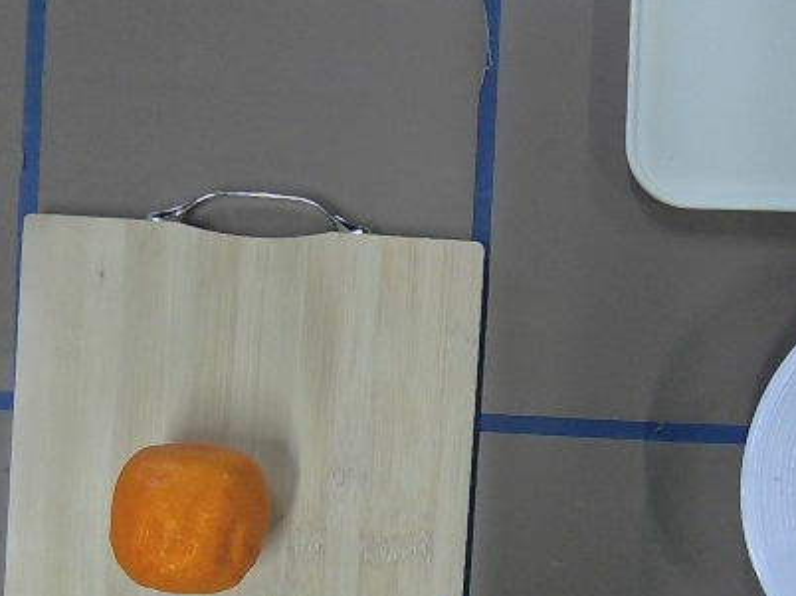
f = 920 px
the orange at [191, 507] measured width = 0.073m
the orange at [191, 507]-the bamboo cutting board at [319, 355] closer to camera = The orange
